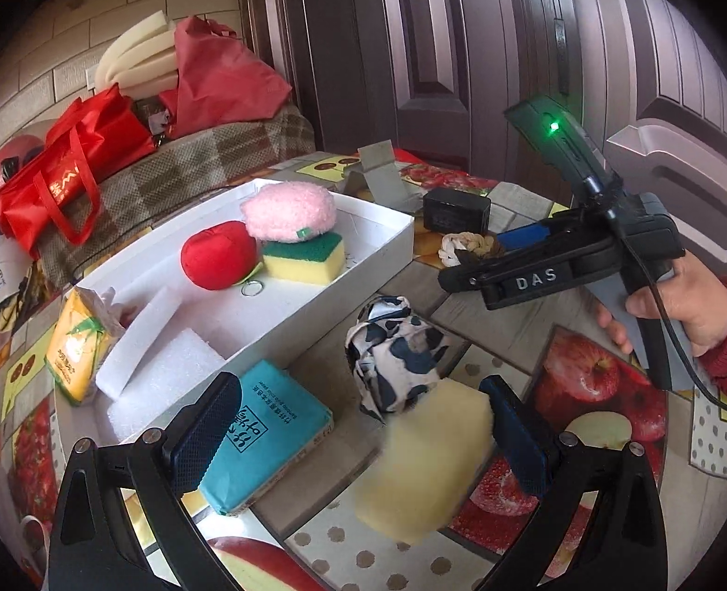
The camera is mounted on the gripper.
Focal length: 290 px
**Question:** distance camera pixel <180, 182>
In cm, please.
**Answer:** 49.0 cm

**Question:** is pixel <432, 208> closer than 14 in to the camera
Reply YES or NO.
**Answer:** YES

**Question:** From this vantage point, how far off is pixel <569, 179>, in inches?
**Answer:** 4.2 in

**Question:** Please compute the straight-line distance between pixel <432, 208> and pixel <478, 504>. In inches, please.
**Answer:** 10.1 in

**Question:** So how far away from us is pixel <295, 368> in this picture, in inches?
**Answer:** 6.7 in

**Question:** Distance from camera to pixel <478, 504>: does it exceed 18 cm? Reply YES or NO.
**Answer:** NO

